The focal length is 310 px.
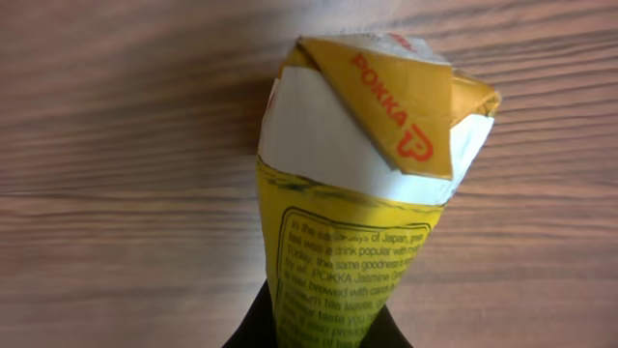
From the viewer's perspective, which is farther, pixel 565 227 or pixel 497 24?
pixel 565 227

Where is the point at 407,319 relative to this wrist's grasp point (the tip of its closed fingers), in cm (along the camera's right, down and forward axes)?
(7.8, 8.0, 15.1)

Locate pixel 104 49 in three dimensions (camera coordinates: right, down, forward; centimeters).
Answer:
(-10.3, -6.3, 15.5)

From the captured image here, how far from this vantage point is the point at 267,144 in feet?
0.201

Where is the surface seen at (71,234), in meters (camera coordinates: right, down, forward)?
(-0.147, 0.037, 0.191)

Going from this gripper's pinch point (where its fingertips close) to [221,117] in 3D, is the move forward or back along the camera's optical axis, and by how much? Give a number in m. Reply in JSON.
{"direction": "forward", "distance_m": 0.078}

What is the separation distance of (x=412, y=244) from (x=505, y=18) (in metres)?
0.170

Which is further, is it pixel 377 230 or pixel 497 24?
pixel 497 24

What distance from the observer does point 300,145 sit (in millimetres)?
55

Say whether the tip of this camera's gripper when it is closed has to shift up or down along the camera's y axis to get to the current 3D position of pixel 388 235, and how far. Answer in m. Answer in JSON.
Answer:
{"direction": "up", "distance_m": 0.023}

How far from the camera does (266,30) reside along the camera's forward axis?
6.26 inches

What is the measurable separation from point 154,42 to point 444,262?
0.231m

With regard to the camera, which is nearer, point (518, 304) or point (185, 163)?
point (185, 163)

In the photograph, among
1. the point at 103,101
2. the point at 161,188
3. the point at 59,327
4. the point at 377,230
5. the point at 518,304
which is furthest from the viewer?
the point at 518,304

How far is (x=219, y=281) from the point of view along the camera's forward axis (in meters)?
0.215

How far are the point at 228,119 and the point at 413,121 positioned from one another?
0.139m

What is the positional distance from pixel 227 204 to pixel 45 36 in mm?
123

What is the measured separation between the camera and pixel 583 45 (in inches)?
6.97

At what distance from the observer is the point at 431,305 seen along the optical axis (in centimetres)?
24.3

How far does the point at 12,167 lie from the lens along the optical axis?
0.173m

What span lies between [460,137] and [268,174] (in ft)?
0.119

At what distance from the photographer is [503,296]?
247 mm

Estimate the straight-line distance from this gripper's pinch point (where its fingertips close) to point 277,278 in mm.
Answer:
38

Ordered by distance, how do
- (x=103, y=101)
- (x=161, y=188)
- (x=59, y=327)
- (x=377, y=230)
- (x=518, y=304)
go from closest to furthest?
(x=377, y=230) < (x=103, y=101) < (x=161, y=188) < (x=59, y=327) < (x=518, y=304)

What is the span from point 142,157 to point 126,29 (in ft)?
0.218

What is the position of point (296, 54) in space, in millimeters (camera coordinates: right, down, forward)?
(-3, -23, 60)

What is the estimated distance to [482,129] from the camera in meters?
0.061
